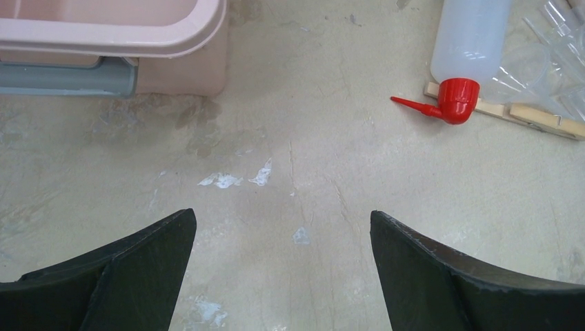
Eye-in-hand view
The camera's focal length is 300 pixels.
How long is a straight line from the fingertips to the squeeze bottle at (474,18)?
The Euclidean distance from the gripper fingertips to the squeeze bottle is 26.3 centimetres.
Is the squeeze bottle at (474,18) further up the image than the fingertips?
Yes.
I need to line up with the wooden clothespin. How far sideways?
The left/right displacement of the wooden clothespin relative to the tool tip is 23.3 centimetres right.
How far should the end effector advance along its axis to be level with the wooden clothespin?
The forward distance from the fingertips along the gripper's pointing direction to the wooden clothespin is 15.9 centimetres.
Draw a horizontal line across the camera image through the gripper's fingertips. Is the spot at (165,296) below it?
Yes.
